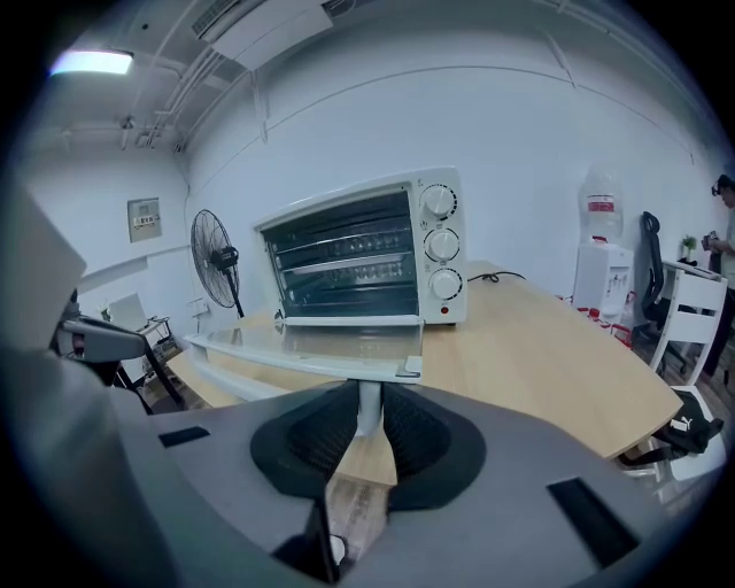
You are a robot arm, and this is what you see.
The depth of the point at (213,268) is 109.8 centimeters.
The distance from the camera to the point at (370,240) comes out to 30.9 centimeters.
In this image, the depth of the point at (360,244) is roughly 31.6 centimeters.
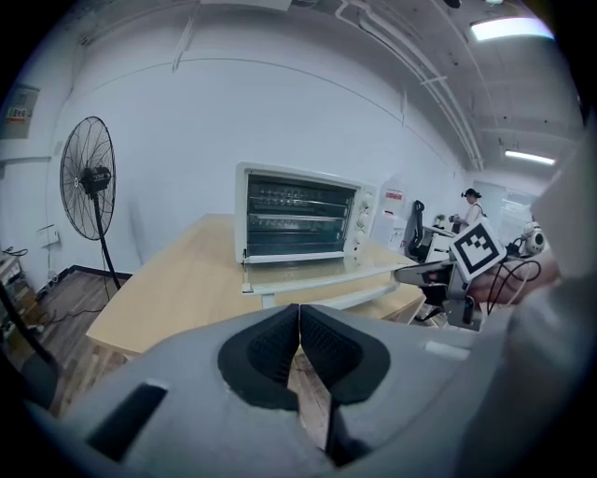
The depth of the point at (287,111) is 96.7 centimeters.
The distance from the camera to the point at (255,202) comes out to 34.6 centimeters.
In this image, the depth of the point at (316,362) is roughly 8.0 centimeters.
